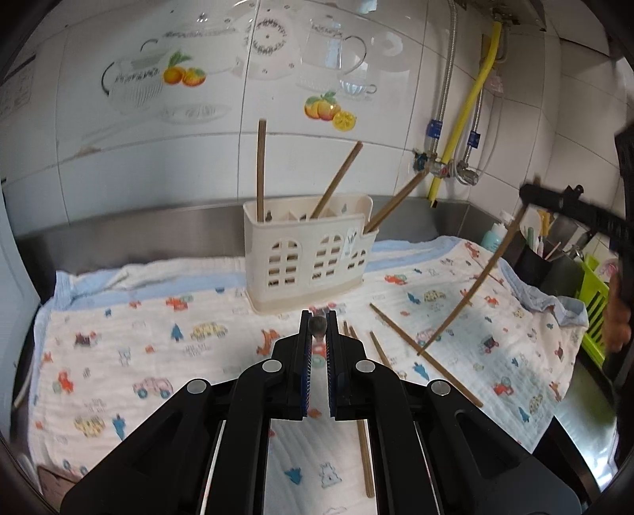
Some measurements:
depth order the spot at (x=242, y=260) vs the car-print cloth seen at (x=119, y=349) - farther	the spot at (x=242, y=260)
farther from lens, the spot at (x=422, y=66) or the spot at (x=148, y=185)	the spot at (x=422, y=66)
3D distance between the spot at (x=422, y=66) and the cream plastic slotted utensil caddy seen at (x=309, y=258)	457 millimeters
the spot at (x=176, y=140) vs the spot at (x=222, y=275) farther	the spot at (x=222, y=275)
